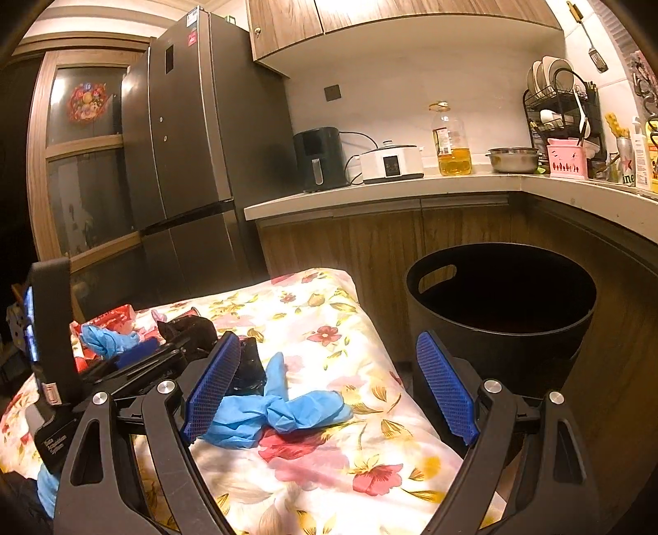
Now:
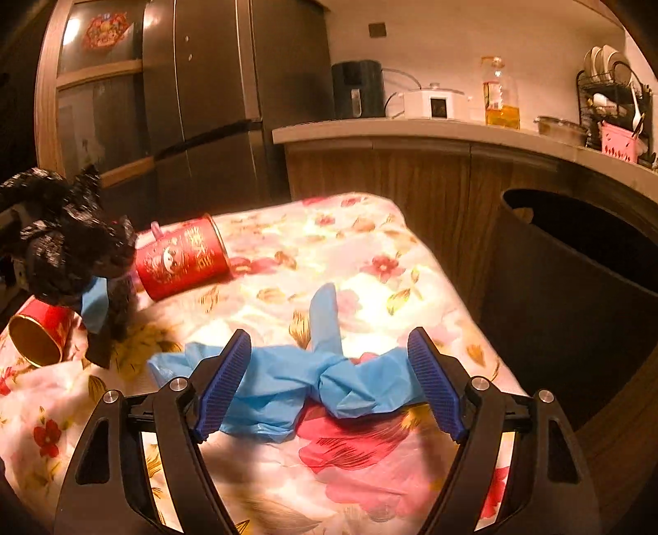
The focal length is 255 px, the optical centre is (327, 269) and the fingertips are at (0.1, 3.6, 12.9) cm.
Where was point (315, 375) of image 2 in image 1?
[264, 408]
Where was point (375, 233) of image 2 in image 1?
[324, 307]
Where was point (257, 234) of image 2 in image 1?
[234, 314]
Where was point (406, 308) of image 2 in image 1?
[336, 364]
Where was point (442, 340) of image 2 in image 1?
[354, 385]
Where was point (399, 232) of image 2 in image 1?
[342, 303]
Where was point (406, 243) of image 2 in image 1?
[346, 312]
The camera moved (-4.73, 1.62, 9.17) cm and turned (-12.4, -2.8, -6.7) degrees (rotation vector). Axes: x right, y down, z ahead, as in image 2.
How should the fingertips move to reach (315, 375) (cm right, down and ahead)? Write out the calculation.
Match in image 1: (264, 408)
Lens distortion: too large to triangulate
Estimated depth ≈ 11.6 cm
Right of the camera ≈ -0.6 cm
Down from the camera ≈ 5.2 cm
From the fingertips = (right, down, depth) - fingertips = (-0.6, 5.2, 11.6) - (0.1, 3.6, 12.9) = (-0.7, 1.6, -1.3) cm
If I closed now, would that point be between the fingertips? maybe
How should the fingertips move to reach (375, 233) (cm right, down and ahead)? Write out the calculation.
Match in image 1: (324, 307)
Lens distortion: small
With the camera's turn undone = (324, 307) rotated by (12.4, 2.8, 6.7) degrees = (335, 252)
Disparity in x = 335 - 375 = -40 px
Pixels from centre = 335 - 327 = 8 px
Depth = (focal length * move right - pixels from centre * move ahead) / disparity = (255 * (-4.73) - 8 * 9.17) / (-40) = (-1206.15 - 73.36) / (-40) = -1279.51 / (-40) = 32.0 cm
Right of the camera = (x - centre x) * depth / focal length = (375 - 327) * 32.0 / 255 = 6.0 cm
Down from the camera = (y - centre y) * depth / focal length = (233 - 269) * 32.0 / 255 = -4.5 cm
From the fingertips = (right, down, depth) - fingertips = (6.0, -4.5, 32.0) - (0.1, 3.6, 12.9) = (5.9, -8.1, 19.1) cm
If I closed now, would that point be between the fingertips? no
